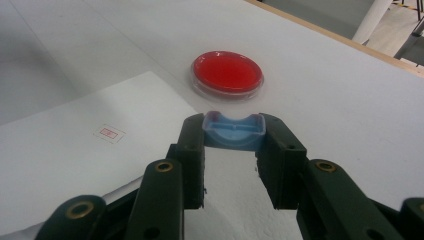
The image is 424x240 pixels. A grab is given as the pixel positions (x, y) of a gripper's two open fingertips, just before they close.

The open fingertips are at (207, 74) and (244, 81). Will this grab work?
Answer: No

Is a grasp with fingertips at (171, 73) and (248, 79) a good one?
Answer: No

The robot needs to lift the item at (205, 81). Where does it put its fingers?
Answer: [[186, 70], [265, 86]]

